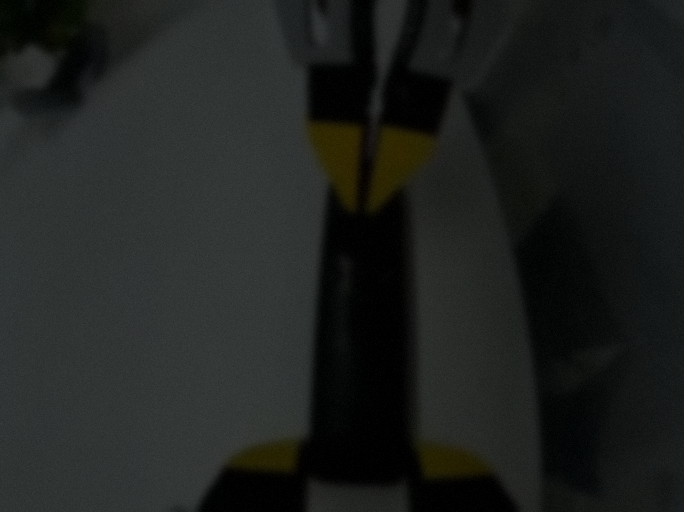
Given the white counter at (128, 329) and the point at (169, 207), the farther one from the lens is the point at (169, 207).
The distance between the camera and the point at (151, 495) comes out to 0.107 m.
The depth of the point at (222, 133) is 0.211 m.
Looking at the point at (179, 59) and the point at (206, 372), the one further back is the point at (179, 59).
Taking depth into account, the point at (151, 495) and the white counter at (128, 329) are 0.089 m apart.
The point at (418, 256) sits 0.155 m from the camera.
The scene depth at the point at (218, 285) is 0.156 m.
